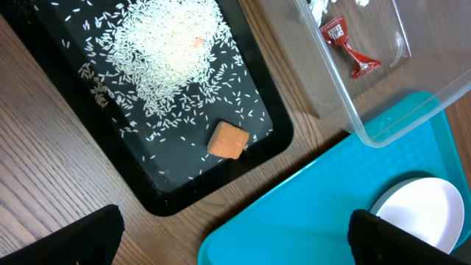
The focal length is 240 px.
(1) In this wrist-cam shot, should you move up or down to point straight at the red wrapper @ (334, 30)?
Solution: up
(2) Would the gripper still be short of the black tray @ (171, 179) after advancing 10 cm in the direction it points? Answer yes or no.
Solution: Yes
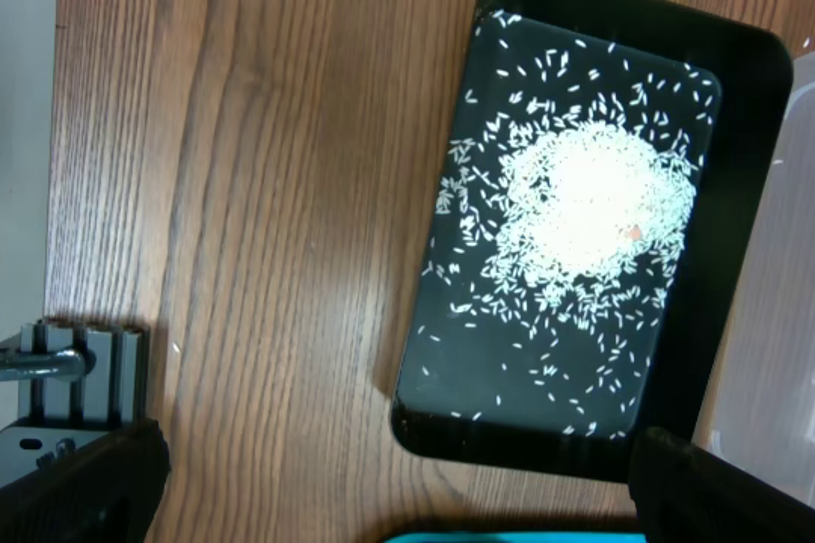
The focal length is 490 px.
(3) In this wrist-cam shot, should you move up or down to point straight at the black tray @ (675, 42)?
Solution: up
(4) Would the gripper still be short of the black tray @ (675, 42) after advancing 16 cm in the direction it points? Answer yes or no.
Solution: Yes
